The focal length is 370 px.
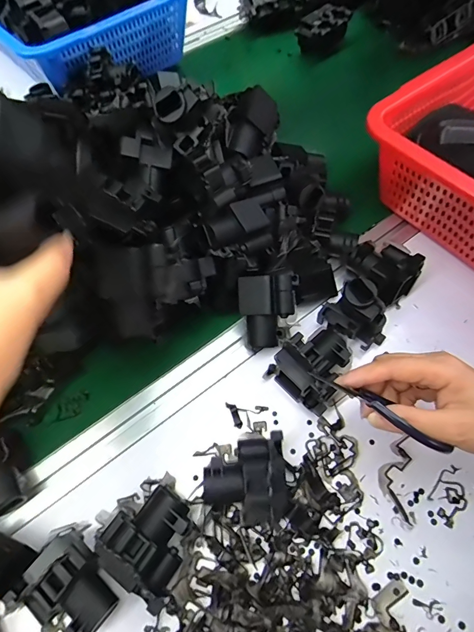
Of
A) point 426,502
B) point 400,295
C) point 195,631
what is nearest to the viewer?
point 195,631

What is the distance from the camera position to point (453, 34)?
597 millimetres

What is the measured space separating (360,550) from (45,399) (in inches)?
12.63

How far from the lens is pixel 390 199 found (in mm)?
457

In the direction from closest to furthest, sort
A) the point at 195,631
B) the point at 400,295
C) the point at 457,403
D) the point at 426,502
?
the point at 457,403 → the point at 195,631 → the point at 426,502 → the point at 400,295

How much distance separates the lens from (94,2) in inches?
19.95

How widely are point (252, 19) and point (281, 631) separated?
885mm

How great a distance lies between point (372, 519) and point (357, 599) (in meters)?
0.059

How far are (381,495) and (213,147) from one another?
0.382m

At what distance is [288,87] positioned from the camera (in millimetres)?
696

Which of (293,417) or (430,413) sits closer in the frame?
(430,413)

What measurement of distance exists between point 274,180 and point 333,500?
0.320 m

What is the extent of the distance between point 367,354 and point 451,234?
0.168 m

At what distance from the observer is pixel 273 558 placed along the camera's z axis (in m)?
0.301

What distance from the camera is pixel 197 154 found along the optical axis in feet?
1.244

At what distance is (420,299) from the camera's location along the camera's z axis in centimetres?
41.6

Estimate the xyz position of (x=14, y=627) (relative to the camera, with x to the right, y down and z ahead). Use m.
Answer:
(-0.177, 0.248, 0.296)

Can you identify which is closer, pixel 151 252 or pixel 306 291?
pixel 151 252

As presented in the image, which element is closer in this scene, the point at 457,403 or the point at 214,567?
the point at 457,403

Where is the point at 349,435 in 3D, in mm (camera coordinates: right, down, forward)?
(107, 113, 354)

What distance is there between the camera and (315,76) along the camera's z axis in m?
0.642

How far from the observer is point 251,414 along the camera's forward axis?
14.49 inches

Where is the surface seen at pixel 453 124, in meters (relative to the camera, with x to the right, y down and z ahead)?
(0.238, -0.211, 0.410)
